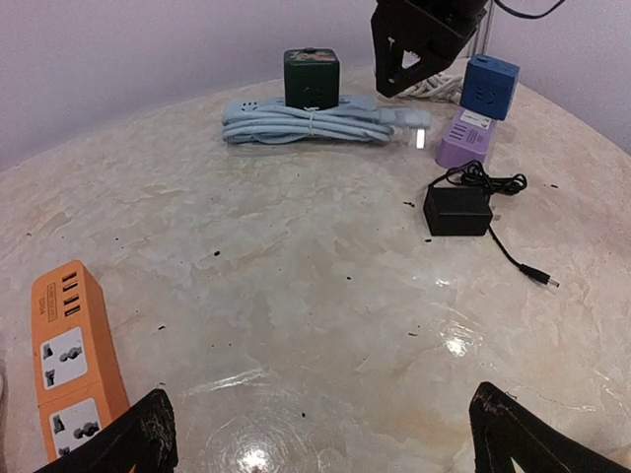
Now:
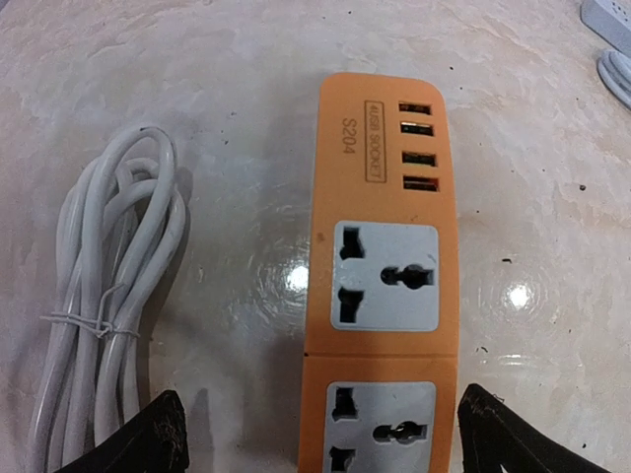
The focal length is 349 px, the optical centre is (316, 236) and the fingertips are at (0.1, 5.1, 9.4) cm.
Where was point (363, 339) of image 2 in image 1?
[58, 390]
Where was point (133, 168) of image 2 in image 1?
out of view
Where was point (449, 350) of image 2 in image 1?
[95, 378]
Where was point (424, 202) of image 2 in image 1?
[73, 318]
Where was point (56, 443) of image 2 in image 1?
out of view
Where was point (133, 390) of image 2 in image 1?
out of view
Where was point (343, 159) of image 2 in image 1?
[40, 317]
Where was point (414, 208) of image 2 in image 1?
[69, 323]
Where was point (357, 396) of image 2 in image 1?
[61, 418]
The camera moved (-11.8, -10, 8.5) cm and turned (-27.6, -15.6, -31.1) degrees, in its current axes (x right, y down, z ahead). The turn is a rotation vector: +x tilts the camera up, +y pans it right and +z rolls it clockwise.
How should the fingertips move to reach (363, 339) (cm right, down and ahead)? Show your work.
In image 1: (58, 390)
Lens distortion: noticeable, but triangulation still works here
Without the rotation = (58, 390) rotated by (27.6, 15.6, 31.1) degrees = (188, 104)
Shift in y = 104 - 339 = -235 px
Pixels from centre = 104 - 236 = -132 px
Depth = (focal length * move down - pixels from centre * move ahead) / shift = (349 * (-10) - (-132) * 8.5) / (-235) = (-3490 - (-1122)) / (-235) = -2368 / (-235) = 10.1 cm
Right of the camera = (x - centre x) * depth / focal length = (363 - 316) * 10.1 / 349 = 1.4 cm
Down from the camera = (y - centre y) * depth / focal length = (339 - 236) * 10.1 / 349 = 3.0 cm
Offset = (right, down, depth) - fingertips = (1.4, 3.0, 10.1) - (0.1, 5.1, 9.4) = (1.3, -2.1, 0.7) cm
If I closed now, would that point be between the fingertips? maybe
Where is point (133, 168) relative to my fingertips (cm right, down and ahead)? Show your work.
In image 1: out of view, so can't triangulate
Depth by eye: about 13.9 cm
Right of the camera: about -8.2 cm
Down from the camera: about -3.1 cm
Offset = (right, down, depth) - fingertips = (-8.2, -3.1, 13.9) - (0.1, 5.1, 9.4) = (-8.3, -8.2, 4.5) cm
If I closed now, would that point be between the fingertips? no
